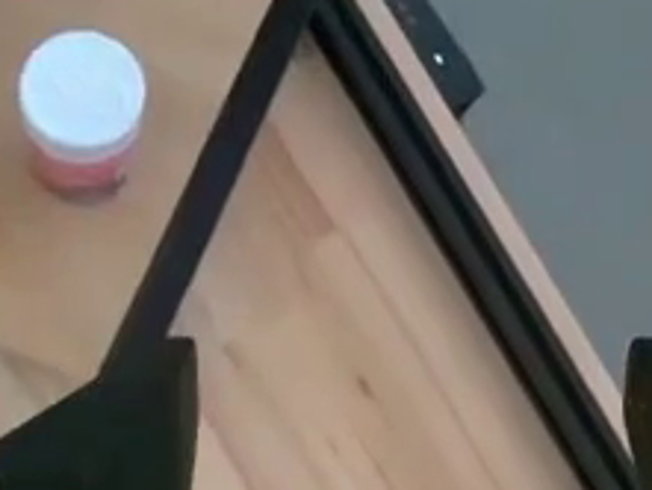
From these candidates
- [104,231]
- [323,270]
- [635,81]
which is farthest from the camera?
[635,81]

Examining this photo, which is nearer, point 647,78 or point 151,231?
point 151,231

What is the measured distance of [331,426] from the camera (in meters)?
0.418

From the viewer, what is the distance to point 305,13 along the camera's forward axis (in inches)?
10.08

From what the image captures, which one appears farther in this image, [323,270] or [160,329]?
[323,270]

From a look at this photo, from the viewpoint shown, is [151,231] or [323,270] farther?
[323,270]

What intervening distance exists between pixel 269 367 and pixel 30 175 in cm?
12.9

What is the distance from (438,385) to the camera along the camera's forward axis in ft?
1.419

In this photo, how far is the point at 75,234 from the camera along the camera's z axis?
36.3cm

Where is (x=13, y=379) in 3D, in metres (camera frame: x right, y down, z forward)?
(-0.126, 0.054, 0.391)

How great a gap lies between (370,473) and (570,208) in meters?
1.093

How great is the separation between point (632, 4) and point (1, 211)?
4.547 feet

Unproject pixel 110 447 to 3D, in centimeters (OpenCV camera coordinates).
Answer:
(-1.7, 1.6, 7.7)

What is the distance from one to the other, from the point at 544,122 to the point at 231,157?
127.9 centimetres

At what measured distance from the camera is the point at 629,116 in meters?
1.497

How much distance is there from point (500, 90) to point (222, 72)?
44.05 inches

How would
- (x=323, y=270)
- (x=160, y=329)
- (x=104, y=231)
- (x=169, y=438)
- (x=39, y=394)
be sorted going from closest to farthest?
(x=169, y=438)
(x=160, y=329)
(x=104, y=231)
(x=39, y=394)
(x=323, y=270)

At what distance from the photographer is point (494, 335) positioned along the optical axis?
0.443 meters

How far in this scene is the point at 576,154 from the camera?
1462mm

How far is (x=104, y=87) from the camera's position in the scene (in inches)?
11.82

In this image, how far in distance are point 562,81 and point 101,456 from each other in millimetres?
1482

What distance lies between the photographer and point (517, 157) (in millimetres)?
1439

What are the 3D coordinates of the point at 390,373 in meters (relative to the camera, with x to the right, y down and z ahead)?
(0.029, 0.057, 0.429)
